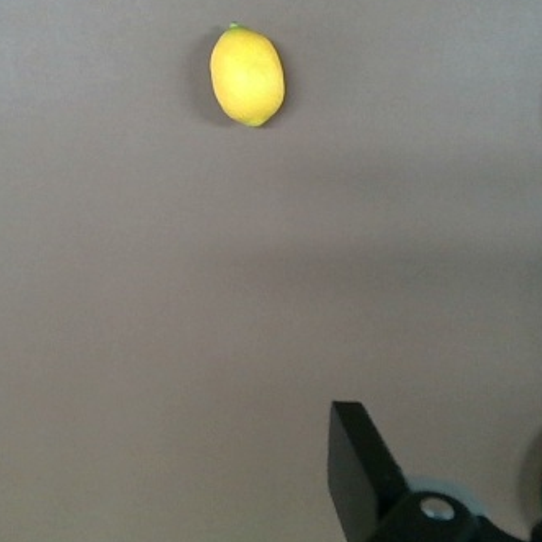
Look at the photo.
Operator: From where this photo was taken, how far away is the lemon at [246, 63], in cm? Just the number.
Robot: 54.8
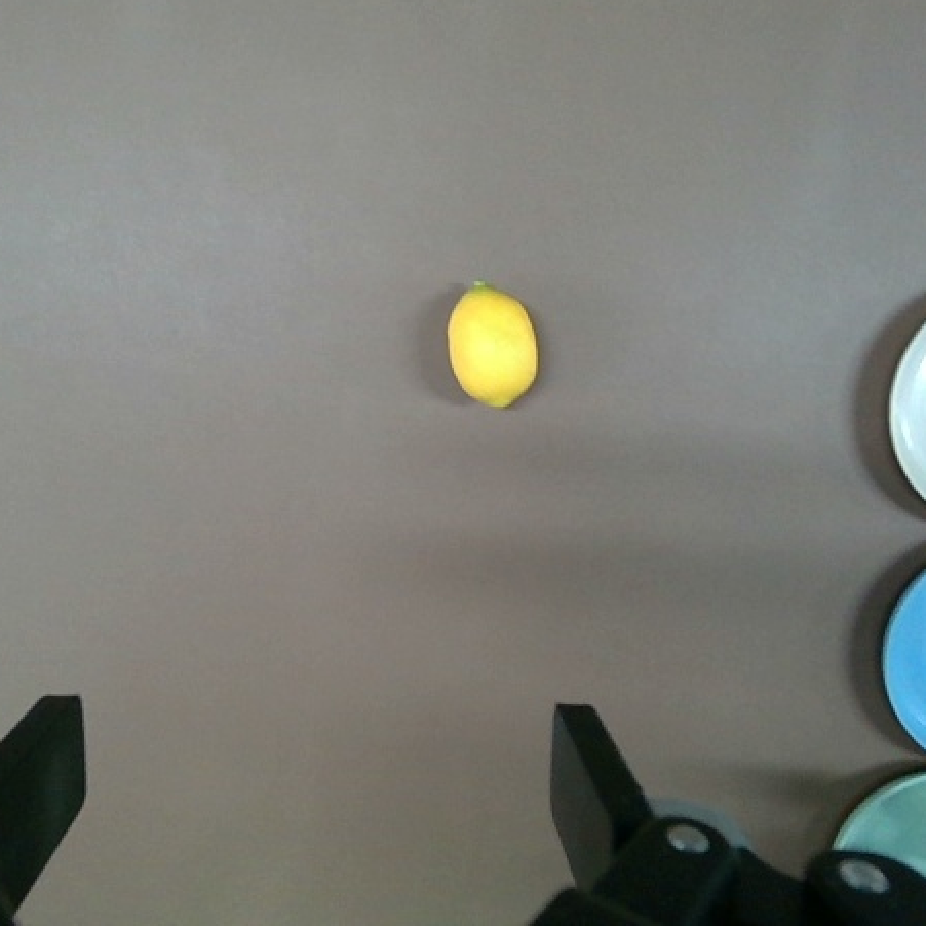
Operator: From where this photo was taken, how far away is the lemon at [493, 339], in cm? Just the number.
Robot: 56.6
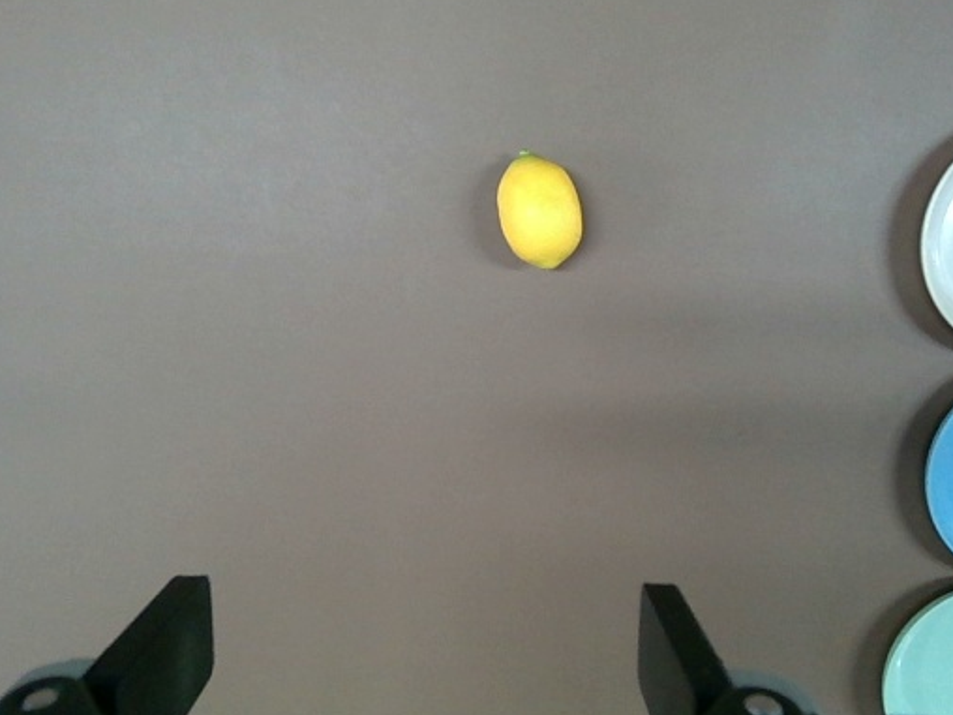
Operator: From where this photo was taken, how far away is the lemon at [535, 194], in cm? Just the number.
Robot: 54.8
